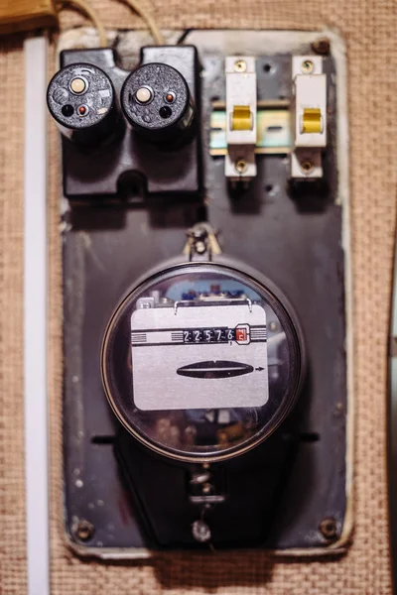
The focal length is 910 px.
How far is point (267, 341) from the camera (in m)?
0.59
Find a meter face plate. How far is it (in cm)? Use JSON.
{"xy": [199, 356], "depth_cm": 58.2}
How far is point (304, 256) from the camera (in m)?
0.64
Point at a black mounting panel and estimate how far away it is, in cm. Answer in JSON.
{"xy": [249, 238], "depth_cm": 64.3}
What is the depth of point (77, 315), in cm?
64.5
